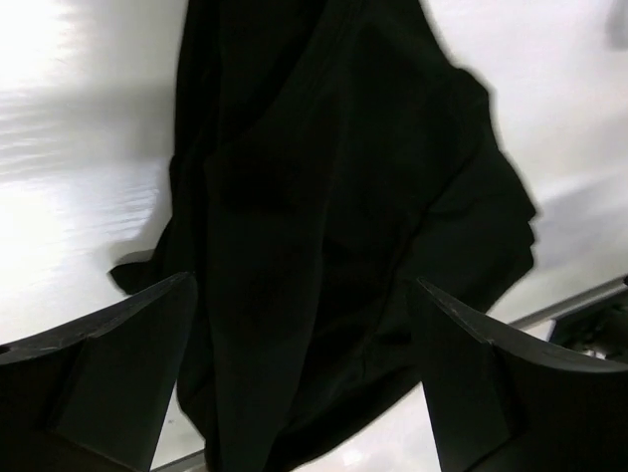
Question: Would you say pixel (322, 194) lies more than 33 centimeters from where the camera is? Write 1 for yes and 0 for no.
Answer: 0

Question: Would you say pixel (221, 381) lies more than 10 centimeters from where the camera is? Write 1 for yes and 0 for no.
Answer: 1

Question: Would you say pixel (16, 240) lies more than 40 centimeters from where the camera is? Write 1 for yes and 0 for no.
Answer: 0

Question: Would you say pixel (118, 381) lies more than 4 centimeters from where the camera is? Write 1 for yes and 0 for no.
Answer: 1

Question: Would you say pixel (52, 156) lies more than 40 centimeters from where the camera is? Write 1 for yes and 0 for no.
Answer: 0

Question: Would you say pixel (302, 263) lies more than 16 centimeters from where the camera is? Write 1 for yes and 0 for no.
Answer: 1

